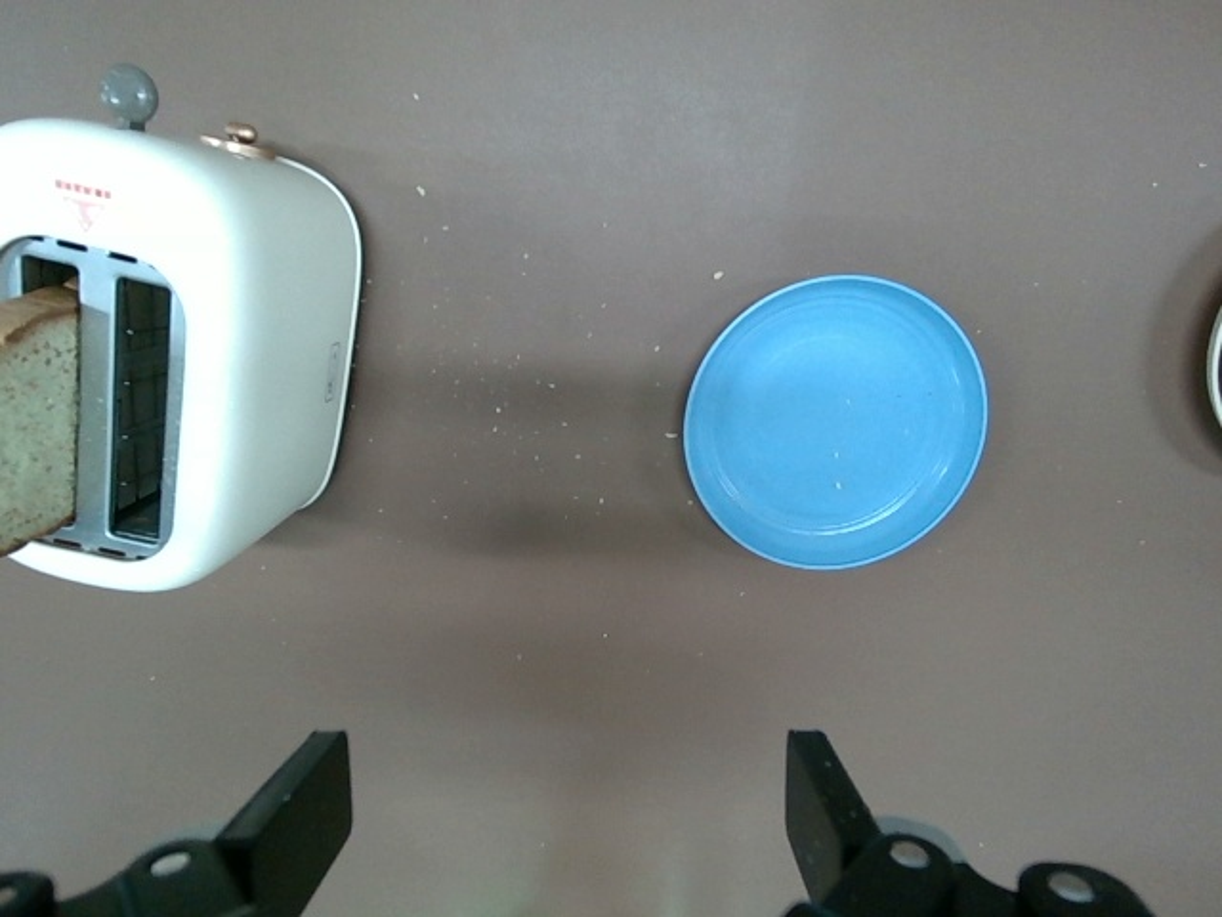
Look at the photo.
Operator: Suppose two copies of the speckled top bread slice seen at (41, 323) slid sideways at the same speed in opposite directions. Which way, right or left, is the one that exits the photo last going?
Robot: right
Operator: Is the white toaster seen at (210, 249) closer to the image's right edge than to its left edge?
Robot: no
